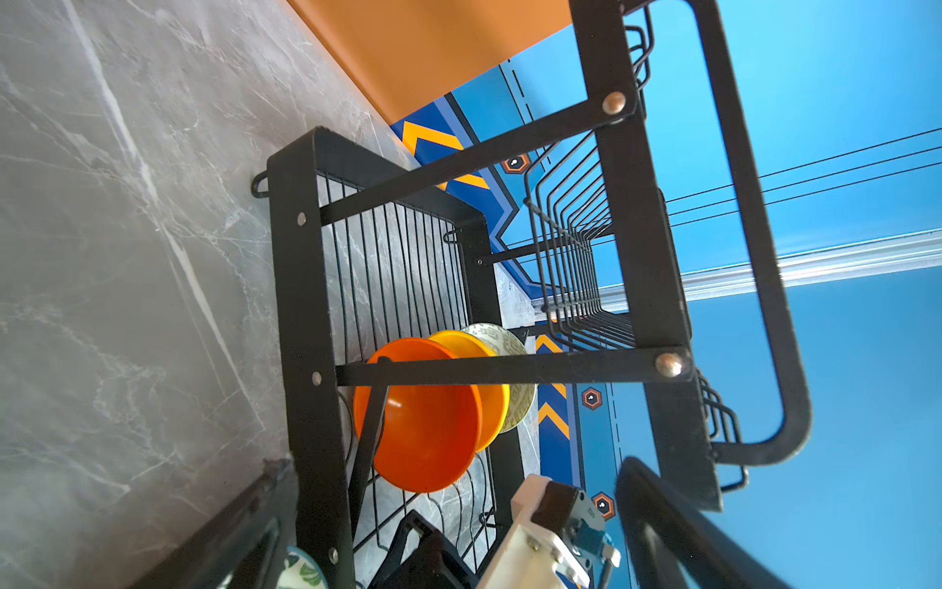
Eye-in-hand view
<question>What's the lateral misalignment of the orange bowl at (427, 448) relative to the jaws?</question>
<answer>That's 28 mm to the left.</answer>
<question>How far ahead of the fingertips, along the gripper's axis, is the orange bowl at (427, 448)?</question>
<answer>128 mm ahead.</answer>
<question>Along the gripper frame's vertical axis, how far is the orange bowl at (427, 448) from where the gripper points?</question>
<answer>Move 148 mm down.</answer>
